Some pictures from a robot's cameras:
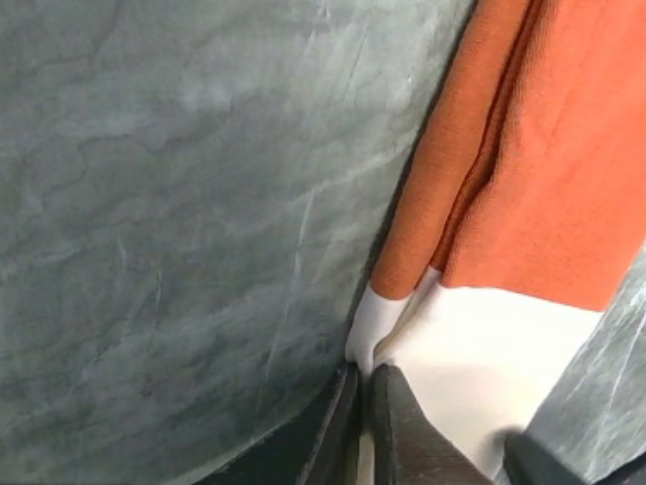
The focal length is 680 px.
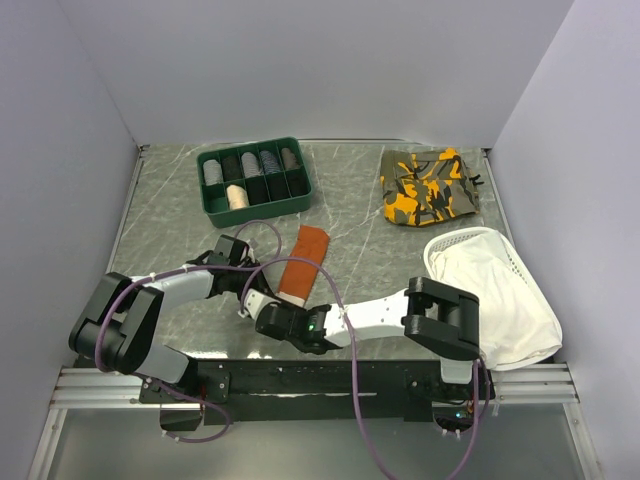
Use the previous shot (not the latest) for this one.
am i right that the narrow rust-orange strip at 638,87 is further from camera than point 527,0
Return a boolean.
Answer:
True
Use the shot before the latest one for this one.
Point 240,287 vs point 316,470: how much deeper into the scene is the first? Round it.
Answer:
~3 centimetres.
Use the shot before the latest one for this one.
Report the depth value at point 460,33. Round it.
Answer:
~12 centimetres.
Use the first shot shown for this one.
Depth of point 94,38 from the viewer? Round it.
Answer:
~9 centimetres.
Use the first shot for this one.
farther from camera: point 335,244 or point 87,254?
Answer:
Point 335,244.
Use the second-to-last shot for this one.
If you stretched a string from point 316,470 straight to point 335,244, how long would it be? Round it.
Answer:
~5 centimetres.
